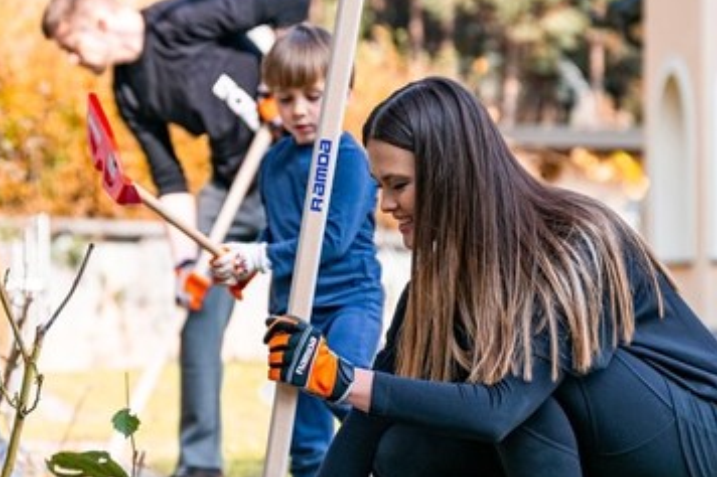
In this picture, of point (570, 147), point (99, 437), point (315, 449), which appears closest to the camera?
point (315, 449)

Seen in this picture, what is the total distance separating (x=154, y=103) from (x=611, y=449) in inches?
143

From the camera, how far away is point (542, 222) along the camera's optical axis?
399 cm

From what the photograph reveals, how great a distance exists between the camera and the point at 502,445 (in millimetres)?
3959

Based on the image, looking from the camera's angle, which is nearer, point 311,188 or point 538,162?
point 311,188

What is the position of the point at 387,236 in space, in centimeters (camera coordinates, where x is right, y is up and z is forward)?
(31, 2, 2242)

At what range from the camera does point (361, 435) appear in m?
4.18

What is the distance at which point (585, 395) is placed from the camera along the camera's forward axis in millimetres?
4012

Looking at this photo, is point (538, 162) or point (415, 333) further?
point (538, 162)

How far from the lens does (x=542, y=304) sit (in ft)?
12.8

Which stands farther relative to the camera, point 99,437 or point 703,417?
point 99,437

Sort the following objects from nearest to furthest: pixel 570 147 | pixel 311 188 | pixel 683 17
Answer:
pixel 311 188, pixel 683 17, pixel 570 147

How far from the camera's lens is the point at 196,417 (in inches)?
289

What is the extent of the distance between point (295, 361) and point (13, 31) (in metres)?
16.6

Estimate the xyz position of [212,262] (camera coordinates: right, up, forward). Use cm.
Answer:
(-36, -6, 511)

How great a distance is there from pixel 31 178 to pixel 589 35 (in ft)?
65.7

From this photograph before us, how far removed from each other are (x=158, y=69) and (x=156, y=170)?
0.35m

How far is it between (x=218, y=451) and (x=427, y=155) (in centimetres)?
355

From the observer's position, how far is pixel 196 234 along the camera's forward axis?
4.53m

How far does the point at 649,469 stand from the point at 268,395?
29.5 feet

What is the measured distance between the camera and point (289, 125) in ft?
18.0

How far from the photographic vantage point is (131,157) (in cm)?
1974

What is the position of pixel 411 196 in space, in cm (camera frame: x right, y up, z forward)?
(10, 8, 400)
